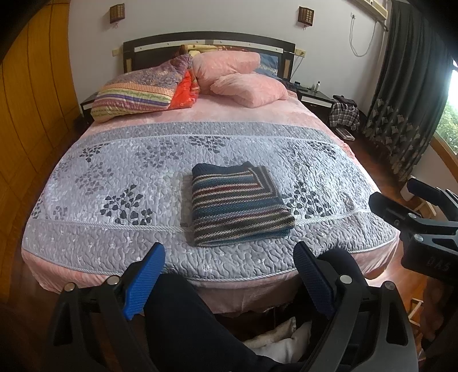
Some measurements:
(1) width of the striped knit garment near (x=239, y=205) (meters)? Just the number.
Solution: 0.256
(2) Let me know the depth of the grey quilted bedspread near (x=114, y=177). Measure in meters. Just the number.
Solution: 0.562
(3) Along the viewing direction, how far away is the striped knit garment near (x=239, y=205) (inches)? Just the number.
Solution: 18.7
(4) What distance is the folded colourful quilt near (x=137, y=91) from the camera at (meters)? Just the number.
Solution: 0.781
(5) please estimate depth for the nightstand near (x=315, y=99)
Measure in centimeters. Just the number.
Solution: 164.4
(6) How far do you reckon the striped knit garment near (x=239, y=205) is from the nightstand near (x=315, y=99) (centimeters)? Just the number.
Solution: 190.4
